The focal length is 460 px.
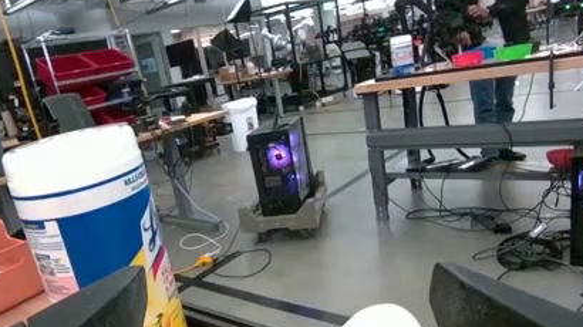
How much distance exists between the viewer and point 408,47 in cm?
199.8

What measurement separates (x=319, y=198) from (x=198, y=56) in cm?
195.2

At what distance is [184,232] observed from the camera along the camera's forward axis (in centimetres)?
264.8

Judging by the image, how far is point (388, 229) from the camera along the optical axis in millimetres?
2299

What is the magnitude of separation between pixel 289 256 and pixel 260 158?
0.540 meters

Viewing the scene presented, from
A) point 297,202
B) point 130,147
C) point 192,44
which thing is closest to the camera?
point 130,147

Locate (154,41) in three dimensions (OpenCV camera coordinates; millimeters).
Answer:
(-1237, -1086, 4116)

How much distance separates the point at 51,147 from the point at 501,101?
2.248 metres

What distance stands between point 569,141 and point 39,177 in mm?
1907

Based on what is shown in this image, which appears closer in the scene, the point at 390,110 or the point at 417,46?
the point at 417,46

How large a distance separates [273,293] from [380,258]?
49.3 cm

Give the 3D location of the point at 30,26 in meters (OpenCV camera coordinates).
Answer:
(-2.239, -1.180, 3.817)

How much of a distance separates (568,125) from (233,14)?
3128mm

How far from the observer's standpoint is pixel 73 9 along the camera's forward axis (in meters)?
4.022

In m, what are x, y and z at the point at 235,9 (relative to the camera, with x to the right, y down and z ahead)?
(-0.529, -1.409, 4.322)

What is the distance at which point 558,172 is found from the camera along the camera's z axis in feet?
7.630

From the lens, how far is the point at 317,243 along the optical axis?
2.246m

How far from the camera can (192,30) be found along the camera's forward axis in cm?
448.2

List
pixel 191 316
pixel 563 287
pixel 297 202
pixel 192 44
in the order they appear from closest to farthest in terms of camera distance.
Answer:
pixel 191 316, pixel 563 287, pixel 297 202, pixel 192 44

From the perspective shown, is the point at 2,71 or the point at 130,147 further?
the point at 2,71

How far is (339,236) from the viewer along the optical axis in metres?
2.302

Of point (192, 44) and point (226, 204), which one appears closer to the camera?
point (226, 204)

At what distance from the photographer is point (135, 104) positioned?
3153mm
